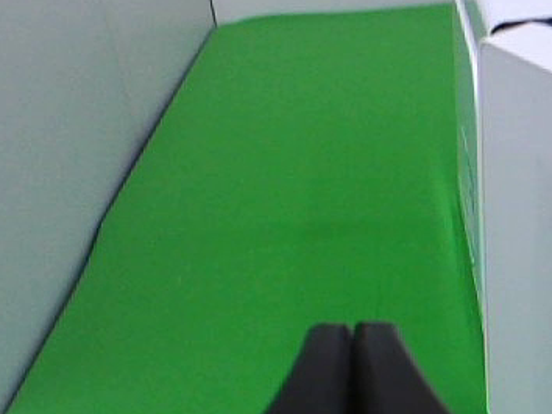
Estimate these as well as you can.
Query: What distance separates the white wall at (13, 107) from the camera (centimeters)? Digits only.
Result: 56.5
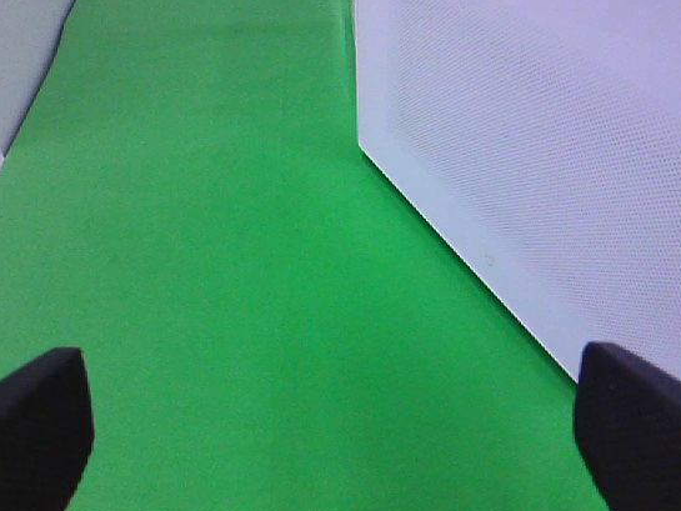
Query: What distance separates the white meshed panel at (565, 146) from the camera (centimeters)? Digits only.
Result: 31.6
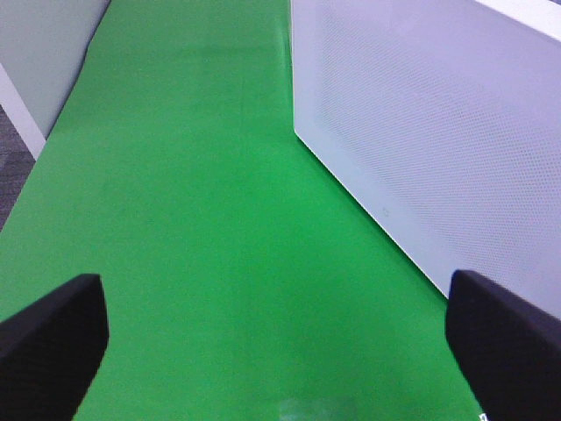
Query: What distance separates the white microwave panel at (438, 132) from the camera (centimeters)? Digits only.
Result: 31.8
